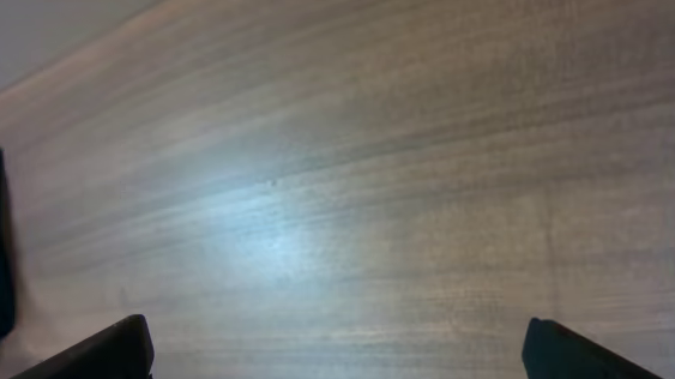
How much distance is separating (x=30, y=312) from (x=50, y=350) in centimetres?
6.4

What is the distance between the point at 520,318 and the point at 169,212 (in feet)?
1.16

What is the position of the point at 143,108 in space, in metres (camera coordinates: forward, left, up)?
(0.446, 0.220, 0.092)

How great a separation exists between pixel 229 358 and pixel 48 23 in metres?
0.46

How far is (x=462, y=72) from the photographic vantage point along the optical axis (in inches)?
11.76

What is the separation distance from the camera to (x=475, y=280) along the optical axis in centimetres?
28.8

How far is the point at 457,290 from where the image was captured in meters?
0.29

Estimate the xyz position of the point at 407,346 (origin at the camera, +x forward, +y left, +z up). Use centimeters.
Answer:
(30.8, -5.6, -12.5)

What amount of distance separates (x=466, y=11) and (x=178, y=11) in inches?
12.16

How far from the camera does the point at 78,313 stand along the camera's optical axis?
1.575 feet

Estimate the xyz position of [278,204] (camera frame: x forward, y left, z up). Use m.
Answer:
(0.364, 0.054, -0.014)

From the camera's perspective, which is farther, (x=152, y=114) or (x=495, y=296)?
(x=152, y=114)

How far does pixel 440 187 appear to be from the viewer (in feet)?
0.99

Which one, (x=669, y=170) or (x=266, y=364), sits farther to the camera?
(x=266, y=364)

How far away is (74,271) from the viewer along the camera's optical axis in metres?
0.49

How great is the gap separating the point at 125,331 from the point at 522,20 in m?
0.31

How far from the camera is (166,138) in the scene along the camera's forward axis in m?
0.43

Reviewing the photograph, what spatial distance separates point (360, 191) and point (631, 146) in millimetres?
194

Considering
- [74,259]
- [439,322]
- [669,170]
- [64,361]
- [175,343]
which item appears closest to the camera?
[64,361]

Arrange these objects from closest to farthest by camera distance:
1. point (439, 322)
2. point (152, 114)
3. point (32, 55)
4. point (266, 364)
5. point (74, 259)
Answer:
point (439, 322) → point (266, 364) → point (152, 114) → point (74, 259) → point (32, 55)

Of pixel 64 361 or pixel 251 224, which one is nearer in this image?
pixel 64 361

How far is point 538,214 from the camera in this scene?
27.2 centimetres

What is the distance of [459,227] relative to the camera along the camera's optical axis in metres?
0.29
